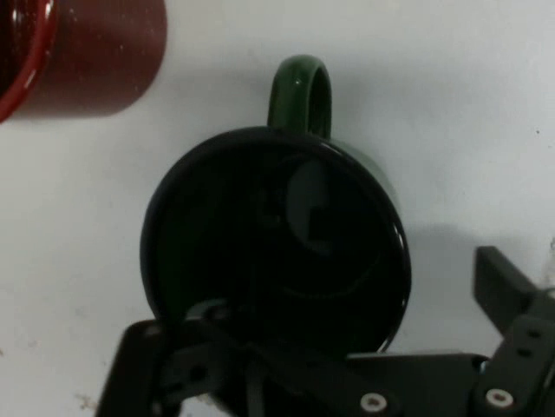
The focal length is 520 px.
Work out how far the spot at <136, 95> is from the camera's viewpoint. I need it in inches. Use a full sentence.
From the viewpoint of this photo, the spot at <136, 95> is 9.7 in away.

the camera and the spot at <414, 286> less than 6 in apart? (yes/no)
no

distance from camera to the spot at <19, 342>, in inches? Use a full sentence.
The distance between the lens and the spot at <19, 342> is 12.0 in.

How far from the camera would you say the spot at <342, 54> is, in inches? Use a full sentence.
Relative to the camera, the spot at <342, 54> sits at a depth of 9.0 in.

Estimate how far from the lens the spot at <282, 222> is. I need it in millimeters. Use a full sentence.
From where the picture was taken, the spot at <282, 222> is about 238 mm away.

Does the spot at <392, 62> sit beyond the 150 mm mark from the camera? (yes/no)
yes

